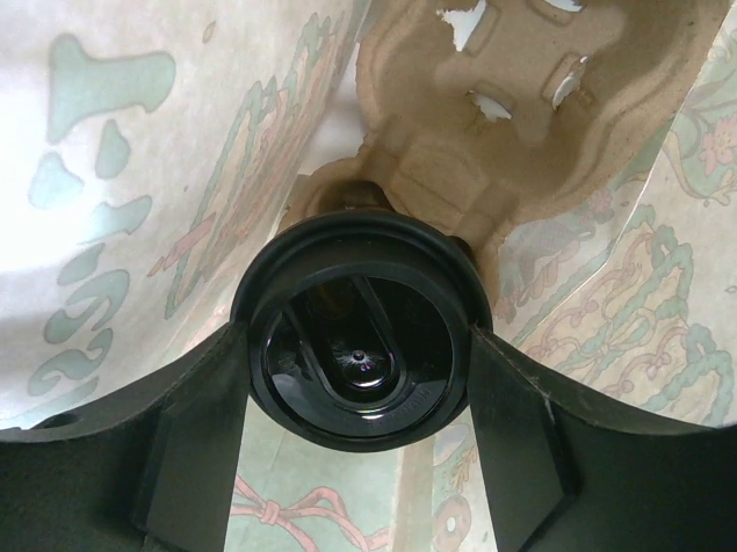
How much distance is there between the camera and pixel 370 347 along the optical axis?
146mm

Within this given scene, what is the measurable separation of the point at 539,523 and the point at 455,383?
0.214 feet

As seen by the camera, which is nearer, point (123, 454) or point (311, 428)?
point (123, 454)

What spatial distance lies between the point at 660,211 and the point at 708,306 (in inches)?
2.13

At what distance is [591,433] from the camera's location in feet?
0.207

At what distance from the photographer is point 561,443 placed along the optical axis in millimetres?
72

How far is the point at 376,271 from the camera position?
0.419 feet

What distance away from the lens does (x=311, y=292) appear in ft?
0.452

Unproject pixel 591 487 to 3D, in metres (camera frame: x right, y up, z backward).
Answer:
(0.031, -0.029, -0.062)

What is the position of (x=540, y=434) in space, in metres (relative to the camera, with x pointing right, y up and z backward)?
(0.030, -0.028, -0.079)

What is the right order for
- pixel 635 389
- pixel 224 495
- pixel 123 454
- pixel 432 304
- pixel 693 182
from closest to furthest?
1. pixel 123 454
2. pixel 224 495
3. pixel 432 304
4. pixel 693 182
5. pixel 635 389

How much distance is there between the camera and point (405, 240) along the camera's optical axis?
0.137 meters

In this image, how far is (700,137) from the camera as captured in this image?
179mm

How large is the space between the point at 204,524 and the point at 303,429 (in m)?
0.061

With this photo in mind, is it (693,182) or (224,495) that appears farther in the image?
(693,182)

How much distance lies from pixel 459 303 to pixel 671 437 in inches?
3.52

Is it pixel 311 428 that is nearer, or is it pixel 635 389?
pixel 311 428

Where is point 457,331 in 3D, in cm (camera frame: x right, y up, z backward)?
(2.7, -1.6, -13.6)

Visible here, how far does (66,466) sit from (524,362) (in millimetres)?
89

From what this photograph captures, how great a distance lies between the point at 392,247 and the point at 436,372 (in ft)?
0.143

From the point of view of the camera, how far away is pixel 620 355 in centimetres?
23.3

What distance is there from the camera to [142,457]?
0.224 ft

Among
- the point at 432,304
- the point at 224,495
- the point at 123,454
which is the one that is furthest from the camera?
the point at 432,304
